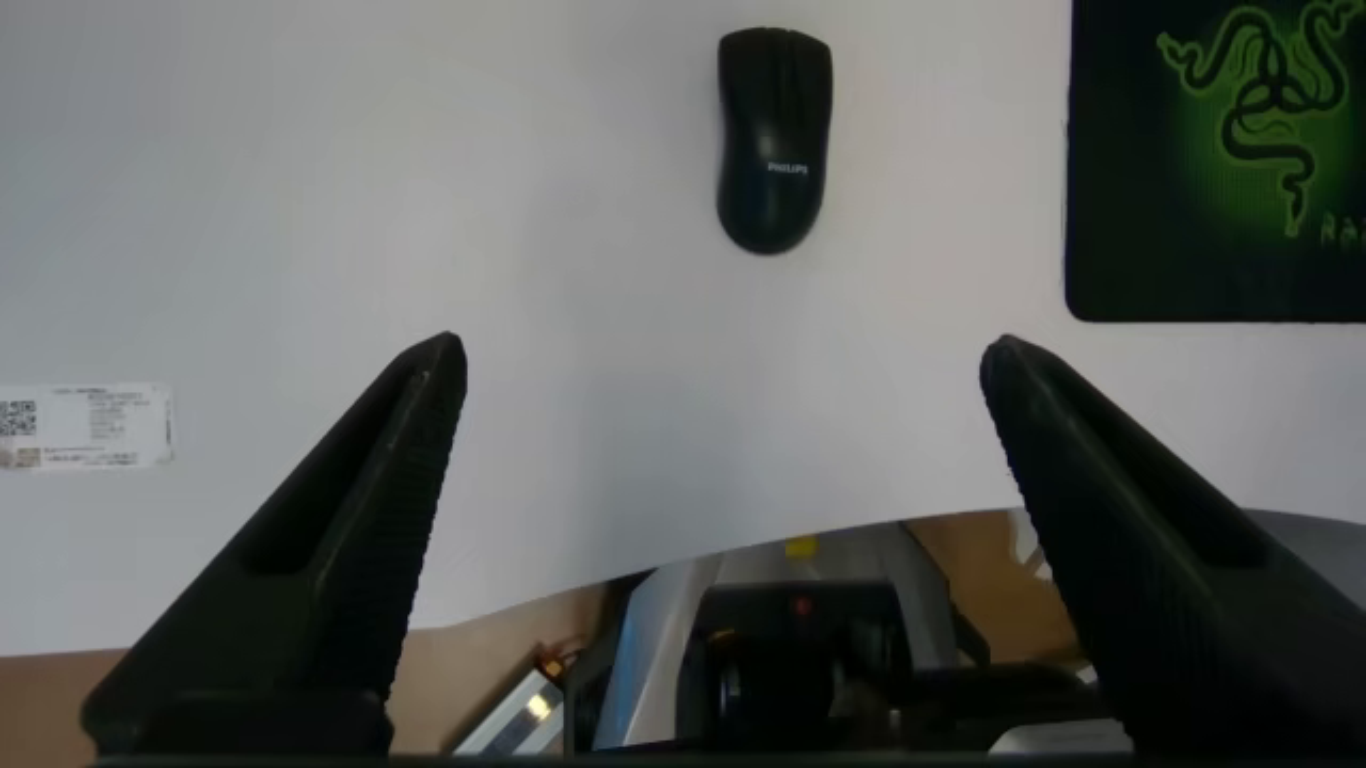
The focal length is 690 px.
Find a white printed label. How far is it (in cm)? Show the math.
Pixel: (80, 427)
Endpoints: (85, 384), (87, 471)
Apparent span = √((87 − 85)² + (471 − 384)²) = 87 px
Actual span ≈ 4.0 cm
Depth = focal length × actual span ÷ apparent span = 690 × 4.0 ÷ 87 = 31.7 cm
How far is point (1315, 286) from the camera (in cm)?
43.3
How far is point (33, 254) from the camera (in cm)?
30.5
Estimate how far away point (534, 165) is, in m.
0.343
